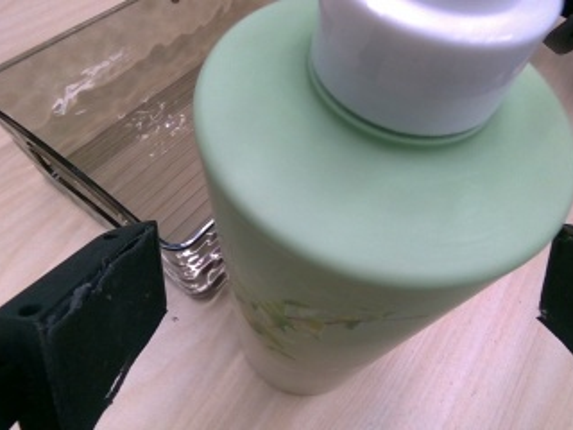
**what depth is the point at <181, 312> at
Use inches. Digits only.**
9.4

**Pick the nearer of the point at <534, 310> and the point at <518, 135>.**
point at <518, 135>

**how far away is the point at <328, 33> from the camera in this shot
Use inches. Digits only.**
2.4

